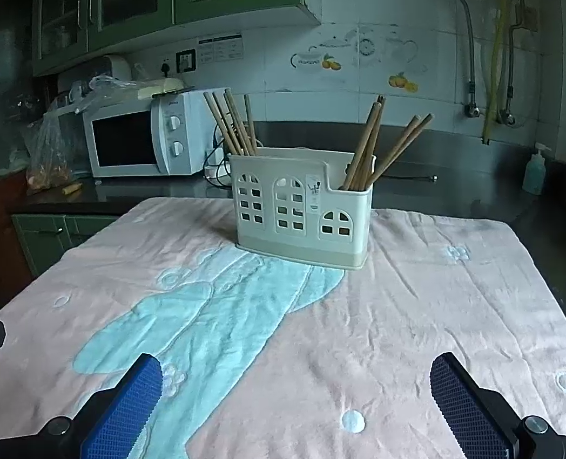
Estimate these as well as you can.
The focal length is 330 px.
**Question:** Tell me the distance from the camera to the spot at pixel [374, 448]. Roughly is fine.
**Answer:** That's 203 mm.

**Question:** Quick sanity check: the spot at pixel [507, 137] more than 700 mm out from the camera?
**Answer:** Yep

**Question:** Please give distance of the spot at pixel [374, 448] from the spot at pixel [290, 111]. Roughly is fine.
**Answer:** Somewhere around 1100 mm.

**Question:** depth of the spot at pixel [386, 28]
Roughly is fine.
**Answer:** Depth: 921 mm.

**Question:** Where along the depth axis is the spot at pixel [290, 111], counting from the camera? Roughly is fine.
**Answer:** Looks like 1134 mm.

**Question:** Give me the direct distance from the spot at pixel [338, 92] to the spot at pixel [386, 28]. Roughly is fine.
**Answer:** ~288 mm

